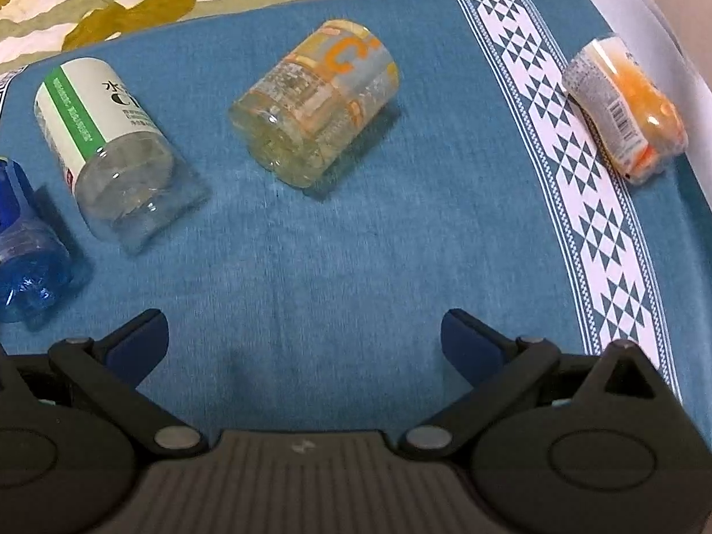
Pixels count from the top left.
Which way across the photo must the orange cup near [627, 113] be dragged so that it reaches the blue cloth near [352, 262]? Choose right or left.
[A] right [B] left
B
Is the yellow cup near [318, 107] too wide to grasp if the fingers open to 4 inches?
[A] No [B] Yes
A
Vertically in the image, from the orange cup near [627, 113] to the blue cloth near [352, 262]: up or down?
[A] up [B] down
B
